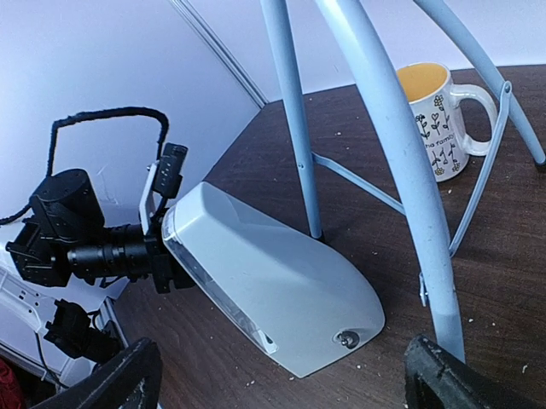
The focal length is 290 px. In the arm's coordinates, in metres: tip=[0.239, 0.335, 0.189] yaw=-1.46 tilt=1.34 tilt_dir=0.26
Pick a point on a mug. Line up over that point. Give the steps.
Mug: pixel (432, 95)
Where the gripper would land: (401, 403)
Gap right in the picture ≈ 0.136 m
Gap up in the picture ≈ 0.202 m
Picture right, in the arm's axes = (cos(yaw), sin(yaw)) = (cos(-1.46), sin(-1.46)) = (0.111, -0.994)
Picture up, in the arm's axes = (-sin(yaw), cos(yaw)) = (0.994, 0.111)
Move = gap right * picture right + gap up * picture up = 0.136 * (0.111, -0.994) + 0.202 * (0.994, 0.111) = (0.216, -0.113) m
Target = tip + move = (0.239, 0.335) + (0.216, -0.113) = (0.455, 0.222) m
Length of the move = sqrt(0.216^2 + (-0.113)^2) = 0.244 m
Lined up to begin with (within 0.02 m)? 0.244 >= 0.02, so no
